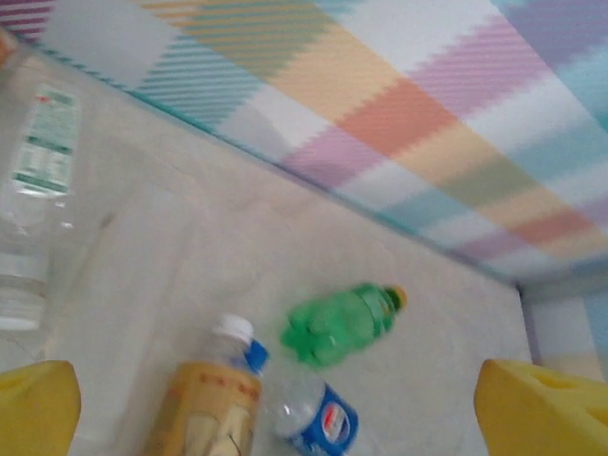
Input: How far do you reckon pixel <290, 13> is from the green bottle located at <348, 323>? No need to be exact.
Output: about 27 cm
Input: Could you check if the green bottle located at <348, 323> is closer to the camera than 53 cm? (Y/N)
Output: Y
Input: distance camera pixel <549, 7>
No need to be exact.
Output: about 33 cm
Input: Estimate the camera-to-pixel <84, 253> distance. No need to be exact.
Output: about 32 cm
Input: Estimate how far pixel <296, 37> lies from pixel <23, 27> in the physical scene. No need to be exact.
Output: about 22 cm
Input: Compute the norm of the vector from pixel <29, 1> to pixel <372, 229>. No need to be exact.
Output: about 43 cm
